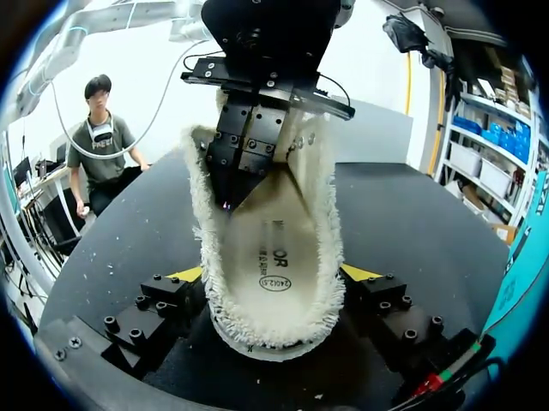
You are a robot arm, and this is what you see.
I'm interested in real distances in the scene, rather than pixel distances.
Estimate the distance that separates the point at (363, 199) and the point at (362, 80). Reply in plain English.
Answer: About 179.3 centimetres apart.
Which is closer: the point at (223, 318), the point at (363, 199)? Reply in plain English.
Answer: The point at (223, 318).
How much distance separates the camera from the point at (340, 217)? Reply in plain English.
Answer: I'd say 19.4 centimetres.
Which is nearer to us in this shot, the point at (238, 140) or the point at (339, 62)? Reply in plain English.
Answer: The point at (238, 140) is nearer the lens.
Work out how far the point at (375, 70) is from the camera's viewpoint. Reply in plain English.
Answer: Around 127.9 centimetres.
What's the depth to the point at (362, 80)? Reply in plain English.
Answer: It's about 133.1 centimetres away.
Find the distance between the point at (340, 217) and the point at (223, 318). Reply in plain English.
Answer: About 16.4 centimetres.
